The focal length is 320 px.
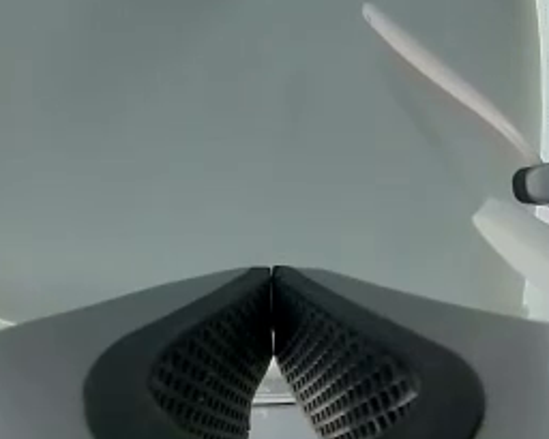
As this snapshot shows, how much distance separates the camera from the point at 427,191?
33.8 cm

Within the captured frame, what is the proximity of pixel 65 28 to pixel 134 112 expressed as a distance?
0.119m

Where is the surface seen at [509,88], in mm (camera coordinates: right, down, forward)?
(293, -142, 324)

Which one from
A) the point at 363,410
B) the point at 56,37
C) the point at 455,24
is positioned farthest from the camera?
the point at 455,24

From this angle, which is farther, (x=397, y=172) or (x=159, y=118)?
(x=397, y=172)

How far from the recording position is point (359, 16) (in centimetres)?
28.2

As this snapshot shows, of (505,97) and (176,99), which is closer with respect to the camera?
(176,99)

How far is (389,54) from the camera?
0.296 metres

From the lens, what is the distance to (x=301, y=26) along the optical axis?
0.279 m

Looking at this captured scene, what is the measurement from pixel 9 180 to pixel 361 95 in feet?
1.253

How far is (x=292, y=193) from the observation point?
320 millimetres

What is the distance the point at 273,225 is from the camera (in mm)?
325

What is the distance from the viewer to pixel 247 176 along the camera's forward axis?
12.28 inches

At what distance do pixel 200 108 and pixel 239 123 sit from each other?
0.132 ft

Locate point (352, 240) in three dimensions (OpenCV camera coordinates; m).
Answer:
(0.080, 0.024, 0.339)

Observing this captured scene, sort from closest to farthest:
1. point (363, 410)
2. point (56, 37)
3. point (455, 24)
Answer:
point (363, 410) → point (56, 37) → point (455, 24)

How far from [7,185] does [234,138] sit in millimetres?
250

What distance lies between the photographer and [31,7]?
0.793 ft

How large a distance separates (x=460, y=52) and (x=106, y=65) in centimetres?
38.9

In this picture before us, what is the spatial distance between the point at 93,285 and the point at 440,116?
0.412 metres

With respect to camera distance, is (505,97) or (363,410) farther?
(505,97)

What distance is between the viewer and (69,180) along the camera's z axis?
295mm

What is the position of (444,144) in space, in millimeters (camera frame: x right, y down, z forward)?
(190, -74, 328)
